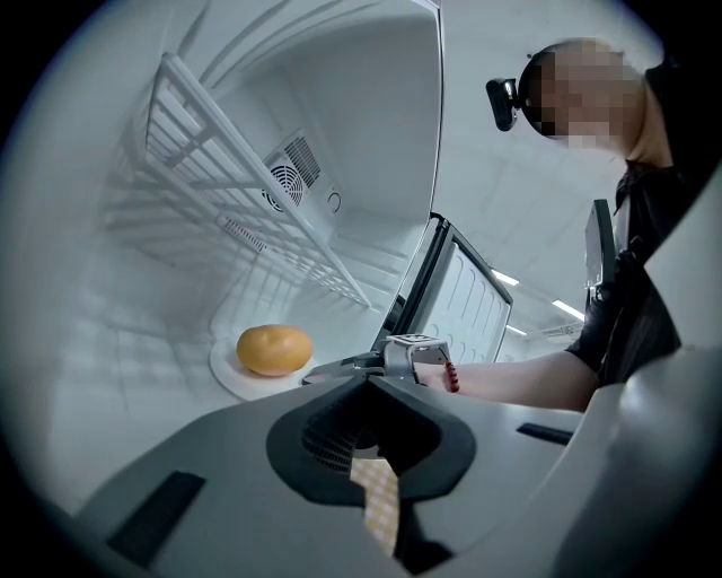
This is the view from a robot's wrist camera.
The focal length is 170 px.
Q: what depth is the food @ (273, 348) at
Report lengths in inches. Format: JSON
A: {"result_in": 7.2}
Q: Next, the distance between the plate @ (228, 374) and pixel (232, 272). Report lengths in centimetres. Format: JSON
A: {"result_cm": 15.2}
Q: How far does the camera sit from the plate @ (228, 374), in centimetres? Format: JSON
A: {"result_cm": 15.7}
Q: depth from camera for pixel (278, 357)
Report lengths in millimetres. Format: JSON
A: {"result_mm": 184}
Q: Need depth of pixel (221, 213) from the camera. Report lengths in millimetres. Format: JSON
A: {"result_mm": 179}
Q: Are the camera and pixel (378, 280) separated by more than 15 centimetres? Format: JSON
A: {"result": true}
